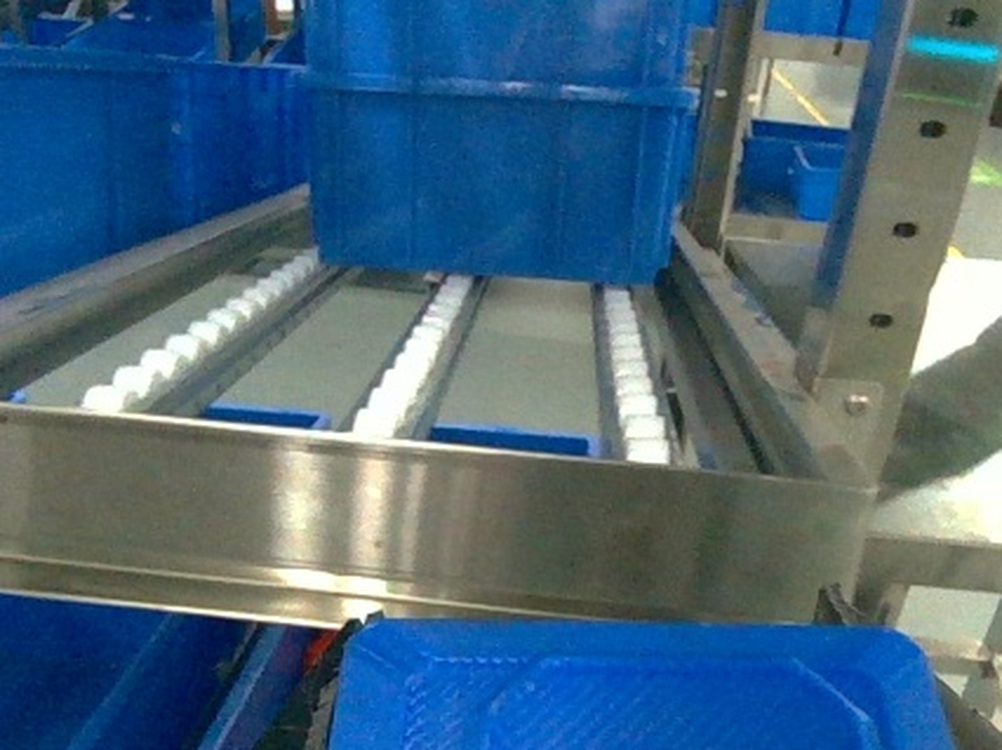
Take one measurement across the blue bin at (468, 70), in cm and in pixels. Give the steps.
Physical size ≈ 32.7 cm
Edges: (307, 62), (682, 81)
Size in the image = √((682 − 307)² + (81 − 62)²) = 375 px
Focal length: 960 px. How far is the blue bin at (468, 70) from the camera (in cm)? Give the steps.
Depth = focal length × physical size ÷ size in the image = 960 × 32.7 ÷ 375 = 83.7 cm
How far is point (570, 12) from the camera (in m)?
0.798
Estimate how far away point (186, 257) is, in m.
0.795
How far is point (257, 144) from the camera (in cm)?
106.9
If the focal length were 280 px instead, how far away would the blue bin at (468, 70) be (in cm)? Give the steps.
Depth = focal length × physical size ÷ size in the image = 280 × 32.7 ÷ 375 = 24.4 cm
